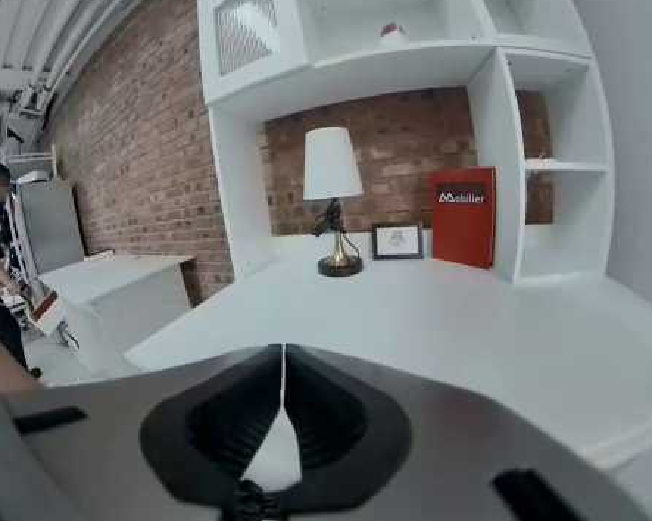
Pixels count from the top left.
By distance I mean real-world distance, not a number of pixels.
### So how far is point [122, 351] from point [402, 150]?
About 53.3 in.

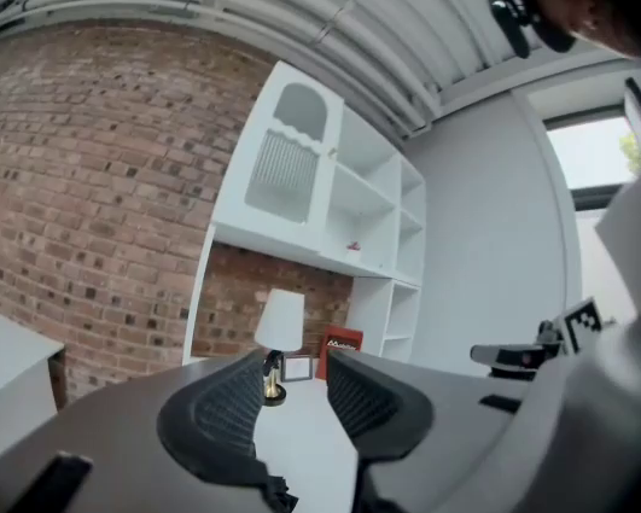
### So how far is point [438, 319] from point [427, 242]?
About 21.8 in.

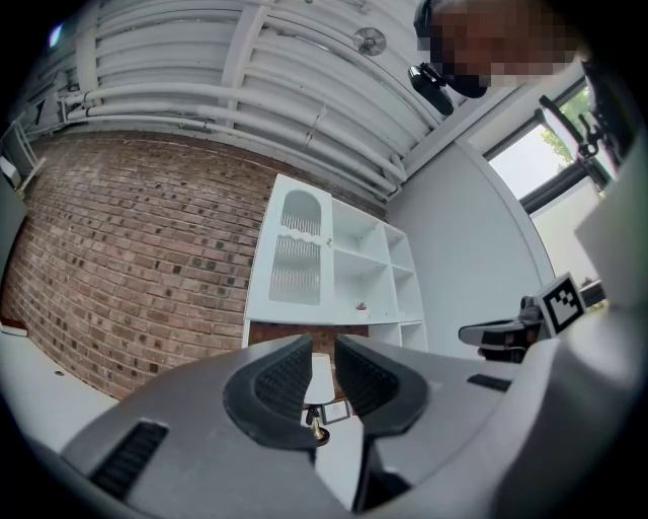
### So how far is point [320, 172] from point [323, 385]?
About 64.0 in.

